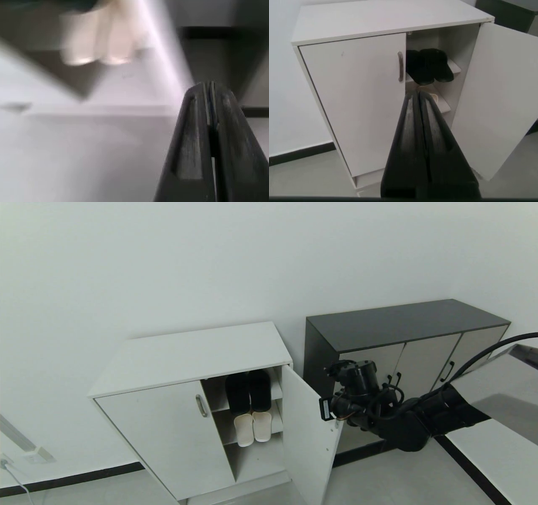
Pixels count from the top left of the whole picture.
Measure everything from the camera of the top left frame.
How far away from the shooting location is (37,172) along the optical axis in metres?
1.077

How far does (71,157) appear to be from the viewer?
1061 mm

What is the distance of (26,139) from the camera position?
1.116 meters

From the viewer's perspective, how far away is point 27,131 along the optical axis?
44.13 inches

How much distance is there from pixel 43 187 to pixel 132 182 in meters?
0.320

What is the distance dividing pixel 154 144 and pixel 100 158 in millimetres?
199

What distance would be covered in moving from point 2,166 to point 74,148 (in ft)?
0.893

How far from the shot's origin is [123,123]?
103.3cm

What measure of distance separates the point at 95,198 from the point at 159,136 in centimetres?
30.7

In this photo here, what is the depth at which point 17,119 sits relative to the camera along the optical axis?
1147mm

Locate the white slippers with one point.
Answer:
(99, 35)

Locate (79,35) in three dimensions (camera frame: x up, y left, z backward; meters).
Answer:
(0.155, 0.124, -0.702)

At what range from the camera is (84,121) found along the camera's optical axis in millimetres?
1068

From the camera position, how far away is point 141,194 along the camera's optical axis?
0.972m

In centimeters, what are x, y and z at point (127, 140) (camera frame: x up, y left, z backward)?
(-14.1, 1.9, -102.7)

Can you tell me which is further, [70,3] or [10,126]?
[10,126]
